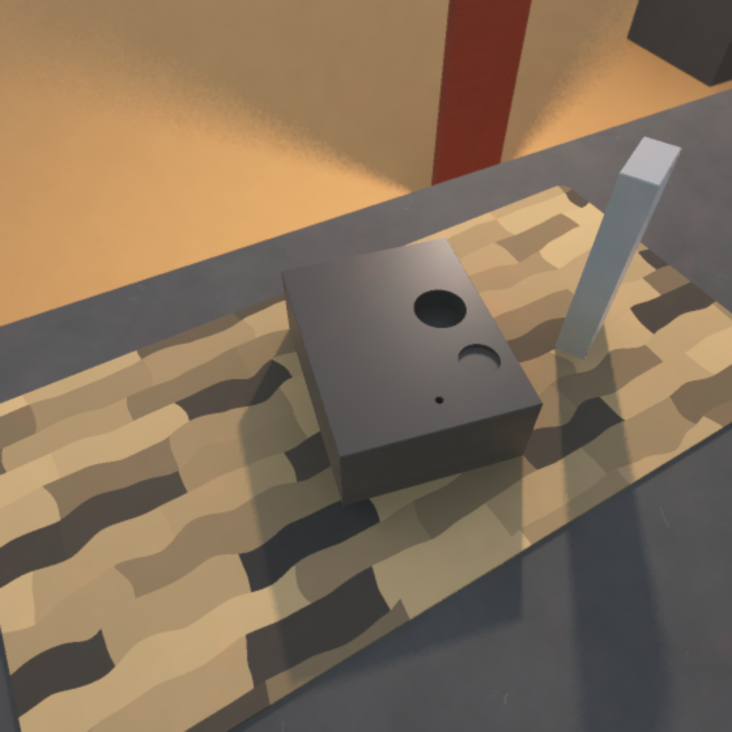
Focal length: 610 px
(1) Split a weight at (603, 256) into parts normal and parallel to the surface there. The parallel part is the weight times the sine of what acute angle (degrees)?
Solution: 90 deg.
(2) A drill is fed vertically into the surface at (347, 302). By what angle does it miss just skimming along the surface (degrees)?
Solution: 90 deg.
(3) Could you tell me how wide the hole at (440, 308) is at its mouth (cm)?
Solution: 3.7 cm.
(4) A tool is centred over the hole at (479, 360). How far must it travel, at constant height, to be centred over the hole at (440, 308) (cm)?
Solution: 5.1 cm.
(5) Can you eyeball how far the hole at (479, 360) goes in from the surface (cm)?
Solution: 0.4 cm.
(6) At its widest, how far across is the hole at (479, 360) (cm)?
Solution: 2.8 cm.
